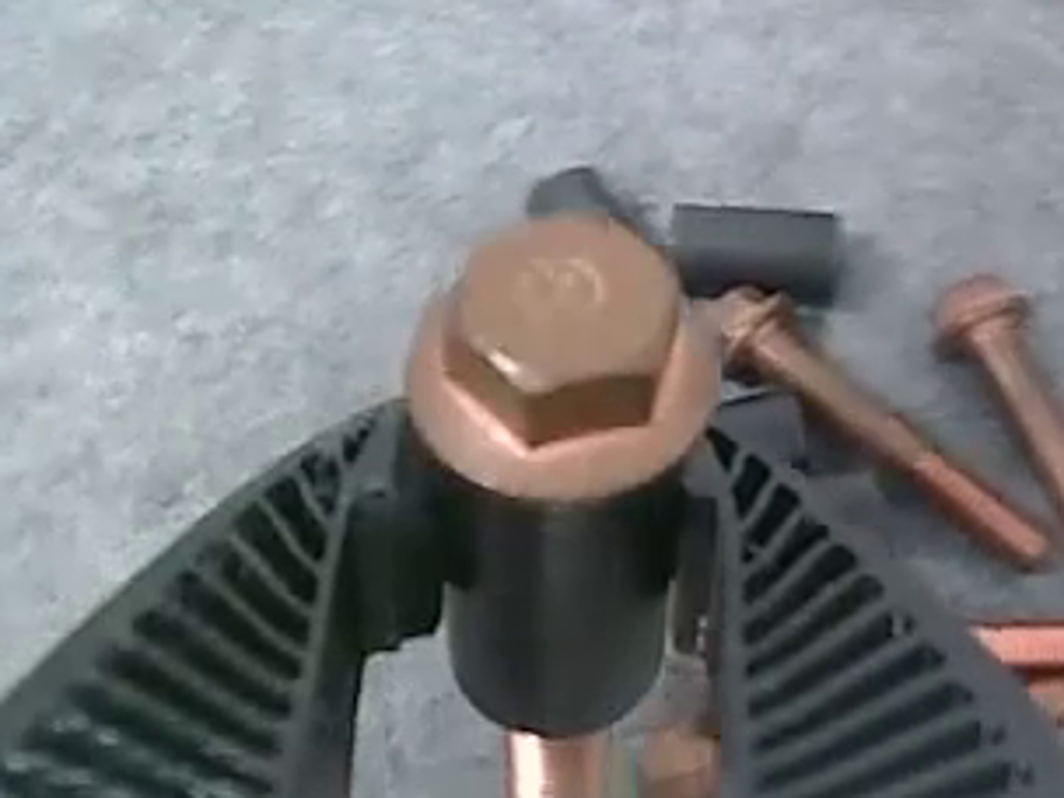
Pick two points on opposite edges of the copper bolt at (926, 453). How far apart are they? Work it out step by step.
Actual span ≈ 7.4 cm
Opposite edges: (719, 302), (1047, 541)
Apparent span = √((1047 − 719)² + (541 − 302)²) = 406 px
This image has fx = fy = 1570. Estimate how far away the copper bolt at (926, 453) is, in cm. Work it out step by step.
Depth = focal length × actual span / apparent span = 1570 × 7.4 / 406 = 28.6 cm
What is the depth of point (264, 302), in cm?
33.0
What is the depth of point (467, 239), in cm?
33.4
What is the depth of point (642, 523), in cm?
11.7
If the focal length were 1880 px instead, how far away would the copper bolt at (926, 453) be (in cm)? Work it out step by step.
Depth = focal length × actual span / apparent span = 1880 × 7.4 / 406 = 34.3 cm
